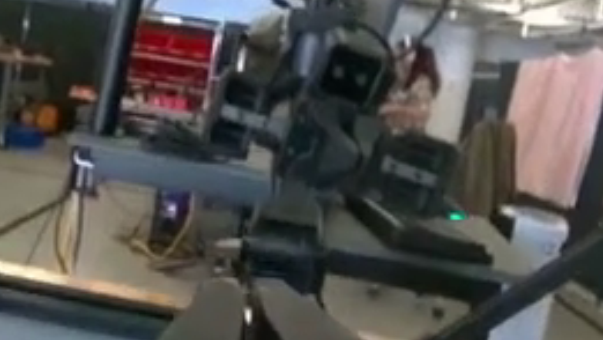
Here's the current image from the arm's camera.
> I need to know which of the surface at 407,244 and the surface at 19,218 is farther from the camera.
The surface at 19,218
> I'd like the distance from the camera to the surface at 340,271.
Approx. 116.3 cm
> How far from the camera would you say the surface at 594,239 is?
Approx. 77.1 cm
> How far from the camera would you say the surface at 47,100 is?
Approx. 565.4 cm
> Which one is more in the foreground, the surface at 232,190 or the surface at 128,207?
The surface at 232,190
> Straight-line distance, the surface at 47,100 to the surface at 128,207?
Approx. 131.7 cm
